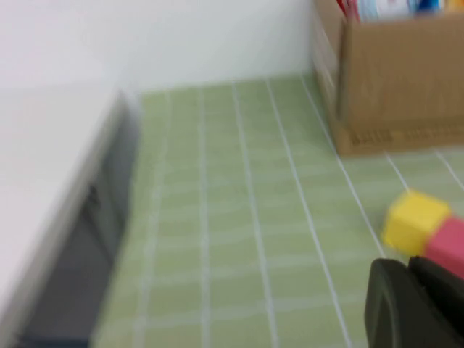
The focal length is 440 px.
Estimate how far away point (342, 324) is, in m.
0.31
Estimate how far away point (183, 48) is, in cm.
61.5
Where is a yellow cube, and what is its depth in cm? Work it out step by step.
Location: (415, 217)
Edges: (394, 247), (430, 196)
Size in pixels = √((430 - 394)² + (247 - 196)²) = 62 px
Actual size ≈ 4.9 cm
Depth = focal length · actual size / size in pixels = 440 · 4.9 / 62 = 34.8 cm
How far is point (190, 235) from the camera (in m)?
0.39
